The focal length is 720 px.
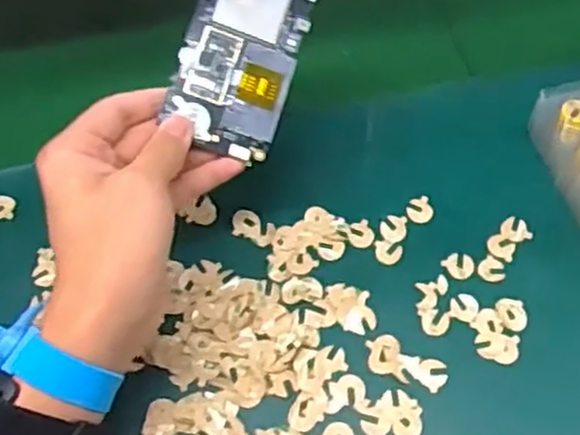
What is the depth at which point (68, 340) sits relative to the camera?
1.146 ft

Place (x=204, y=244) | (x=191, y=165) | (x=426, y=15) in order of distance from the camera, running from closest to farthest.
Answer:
(x=191, y=165), (x=204, y=244), (x=426, y=15)

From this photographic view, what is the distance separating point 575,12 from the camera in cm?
59.8

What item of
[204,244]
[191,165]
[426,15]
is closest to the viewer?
[191,165]

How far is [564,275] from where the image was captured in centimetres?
45.5

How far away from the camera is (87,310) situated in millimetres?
352

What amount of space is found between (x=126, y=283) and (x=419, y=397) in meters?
0.182

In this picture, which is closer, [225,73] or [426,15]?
[225,73]

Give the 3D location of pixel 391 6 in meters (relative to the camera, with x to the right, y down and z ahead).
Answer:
(0.092, -0.190, 0.634)

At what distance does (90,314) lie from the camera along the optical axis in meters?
0.352

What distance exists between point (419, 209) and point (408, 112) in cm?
8.9

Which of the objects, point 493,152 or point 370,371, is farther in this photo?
point 493,152

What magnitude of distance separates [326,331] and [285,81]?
0.506 feet

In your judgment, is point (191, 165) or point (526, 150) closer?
point (191, 165)

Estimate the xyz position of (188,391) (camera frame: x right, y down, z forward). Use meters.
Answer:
(-0.058, 0.099, 0.426)

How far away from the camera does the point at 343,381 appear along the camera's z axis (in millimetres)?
426

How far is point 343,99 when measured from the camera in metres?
0.539

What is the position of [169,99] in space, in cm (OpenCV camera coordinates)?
(-6.9, -6.9, 42.0)

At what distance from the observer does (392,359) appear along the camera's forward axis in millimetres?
432

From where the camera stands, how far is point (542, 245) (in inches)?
18.40

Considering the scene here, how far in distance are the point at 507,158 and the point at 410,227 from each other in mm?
93

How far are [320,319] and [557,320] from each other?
0.484ft

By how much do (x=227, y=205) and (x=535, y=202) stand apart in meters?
0.211
